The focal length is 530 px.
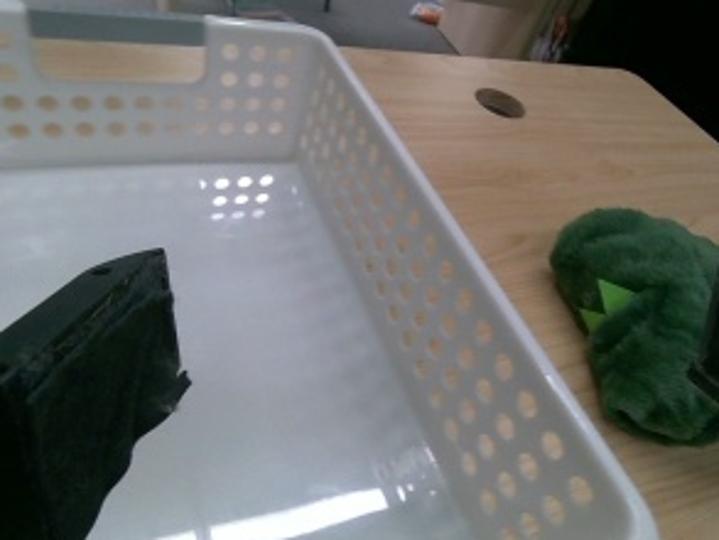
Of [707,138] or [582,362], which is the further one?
[707,138]

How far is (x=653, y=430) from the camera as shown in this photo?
24.6 centimetres

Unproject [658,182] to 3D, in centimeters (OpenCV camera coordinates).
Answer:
(26.0, -7.6, 44.7)

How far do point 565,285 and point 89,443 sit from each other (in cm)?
28.8

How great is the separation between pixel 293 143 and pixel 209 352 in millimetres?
151

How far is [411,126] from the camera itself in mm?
412

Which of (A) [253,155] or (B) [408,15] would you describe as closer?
(A) [253,155]

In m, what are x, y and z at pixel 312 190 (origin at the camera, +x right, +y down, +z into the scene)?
(-0.028, -0.048, 0.321)

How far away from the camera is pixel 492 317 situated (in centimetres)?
18.8

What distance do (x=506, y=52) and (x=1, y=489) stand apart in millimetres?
2113

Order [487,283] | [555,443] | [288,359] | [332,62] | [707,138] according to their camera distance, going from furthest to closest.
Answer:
[707,138], [332,62], [288,359], [487,283], [555,443]

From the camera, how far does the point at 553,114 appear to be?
0.489 meters

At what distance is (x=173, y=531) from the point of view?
18.9 centimetres

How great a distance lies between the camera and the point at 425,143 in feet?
1.313

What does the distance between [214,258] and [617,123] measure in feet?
1.396

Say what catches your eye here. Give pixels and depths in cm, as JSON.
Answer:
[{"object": "basket", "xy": [440, 322], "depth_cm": 21.7}, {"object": "green cloth", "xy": [649, 317], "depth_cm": 26.6}]

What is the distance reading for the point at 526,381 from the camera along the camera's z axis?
0.577 ft

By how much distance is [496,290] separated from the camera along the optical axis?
189 millimetres
